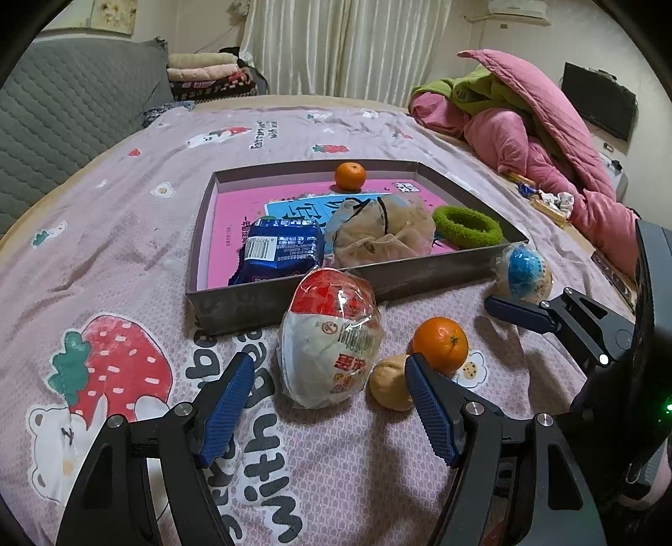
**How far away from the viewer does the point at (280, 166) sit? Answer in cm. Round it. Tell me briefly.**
In camera coordinates, the point at (280, 166) has a depth of 30 cm.

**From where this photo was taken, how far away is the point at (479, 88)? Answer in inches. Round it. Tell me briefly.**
The point at (479, 88) sits 23 in from the camera.

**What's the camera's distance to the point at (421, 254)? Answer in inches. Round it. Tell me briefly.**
In camera coordinates, the point at (421, 254) has a depth of 7 in.

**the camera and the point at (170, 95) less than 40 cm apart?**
No

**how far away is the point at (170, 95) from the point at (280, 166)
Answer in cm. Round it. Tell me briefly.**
The estimated distance from the point at (170, 95) to the point at (280, 166) is 166 cm.

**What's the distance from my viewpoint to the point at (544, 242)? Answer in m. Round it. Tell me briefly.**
Seen from the camera, the point at (544, 242) lies at a depth of 0.29 m.

